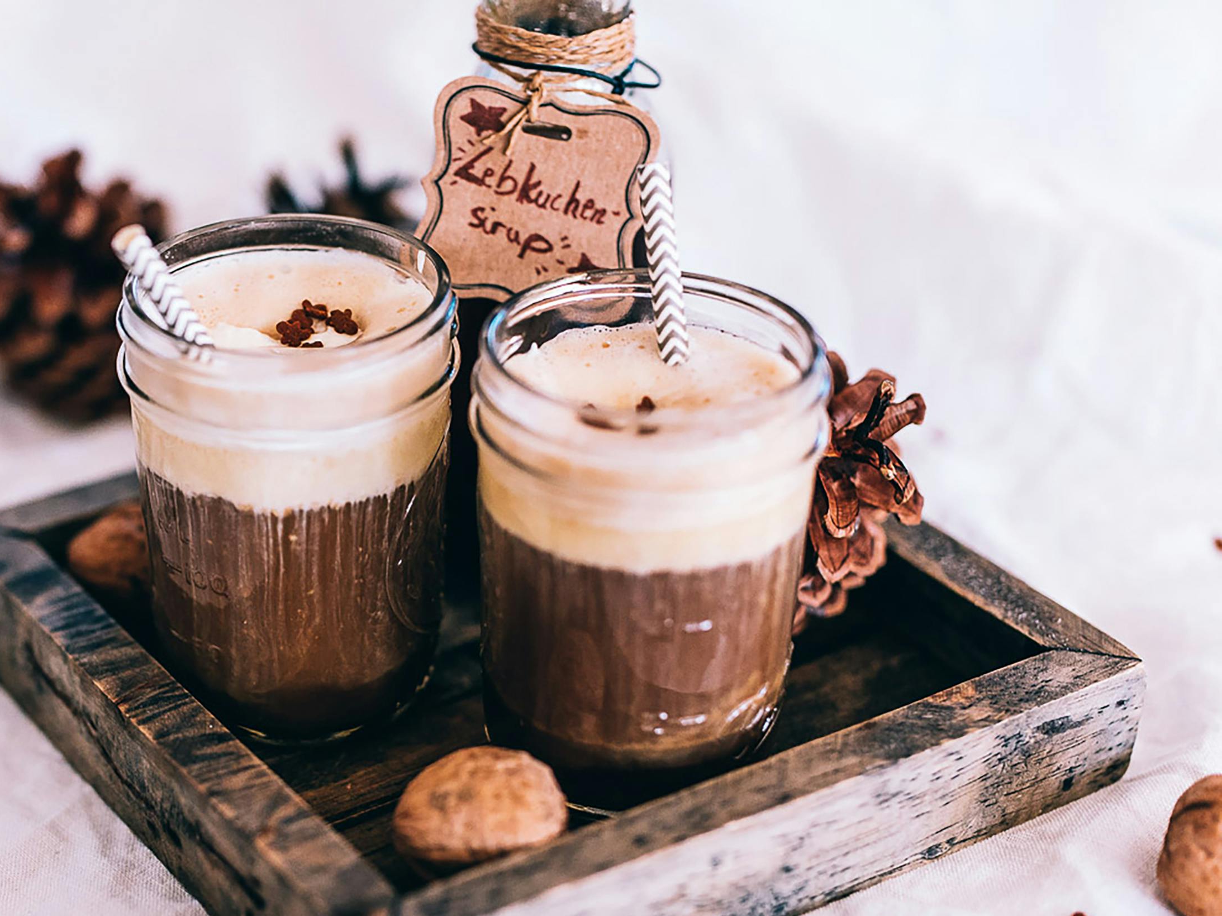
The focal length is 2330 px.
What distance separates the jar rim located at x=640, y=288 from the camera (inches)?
20.2 inches.
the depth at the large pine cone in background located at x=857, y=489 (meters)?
0.539 meters.
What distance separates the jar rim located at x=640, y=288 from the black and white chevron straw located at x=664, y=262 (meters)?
0.020 meters.
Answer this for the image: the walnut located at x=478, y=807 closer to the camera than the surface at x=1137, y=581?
Yes.
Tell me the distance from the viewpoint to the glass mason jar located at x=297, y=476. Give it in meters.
0.495 meters.
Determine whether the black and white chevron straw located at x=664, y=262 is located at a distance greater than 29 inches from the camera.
No.
